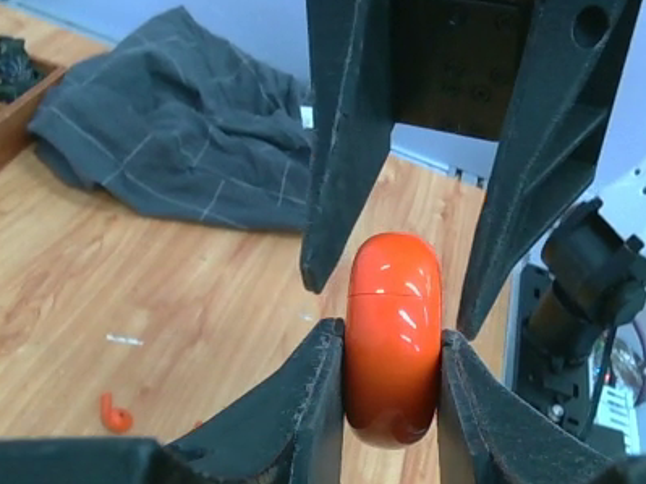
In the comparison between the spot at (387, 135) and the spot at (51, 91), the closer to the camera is the spot at (387, 135).
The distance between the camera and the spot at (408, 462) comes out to 46 cm.
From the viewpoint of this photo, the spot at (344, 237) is 19 cm away.
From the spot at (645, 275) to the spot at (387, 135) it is 35 cm.
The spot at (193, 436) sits 8 cm from the camera.
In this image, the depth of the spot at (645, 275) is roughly 47 cm.
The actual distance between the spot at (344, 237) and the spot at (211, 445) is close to 11 cm.
